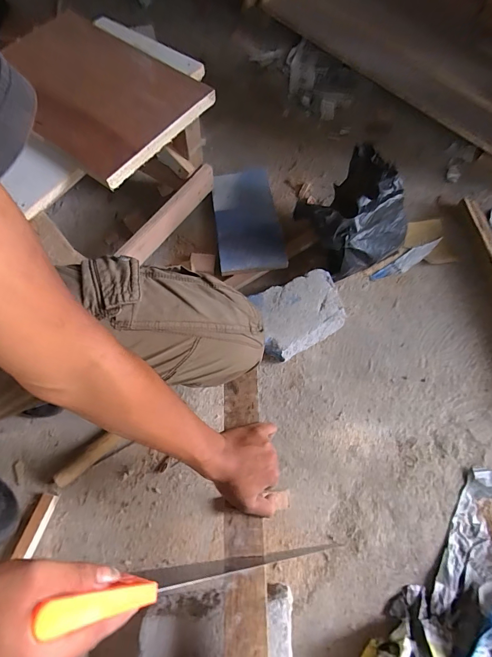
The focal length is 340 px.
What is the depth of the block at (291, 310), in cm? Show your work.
Edge pixels: (264, 346), (346, 313)
Actual size ≈ 16.8 cm
Size in the image = √((346 − 264)² + (346 − 313)²) = 88 px
Depth = focal length × actual size / size in the image = 340 × 16.8 / 88 = 64.9 cm
